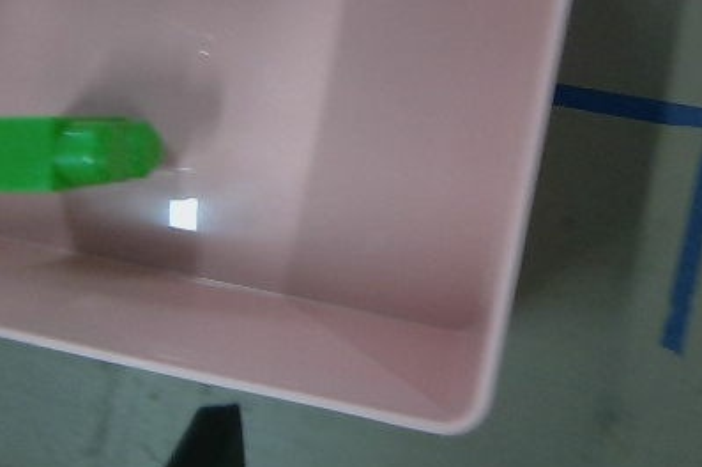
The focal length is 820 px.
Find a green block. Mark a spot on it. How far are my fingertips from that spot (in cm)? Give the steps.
Where the fingertips would meet: pixel (486, 420), depth ≈ 16.0 cm
Green block: pixel (20, 154), depth ≈ 33.1 cm
Forward = object depth - fingertip depth = 33.1 - 16.0 = 17.1 cm
Right of the fingertips ≈ -17.5 cm
Down from the fingertips ≈ -4.5 cm
Straight-line distance = sqrt(forward^2 + right^2 + down^2) = sqrt(17.1^2 + (-17.5)^2 + (-4.5)^2) = 24.9 cm
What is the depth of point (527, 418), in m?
0.370
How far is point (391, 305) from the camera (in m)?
0.377
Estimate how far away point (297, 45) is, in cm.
38.4
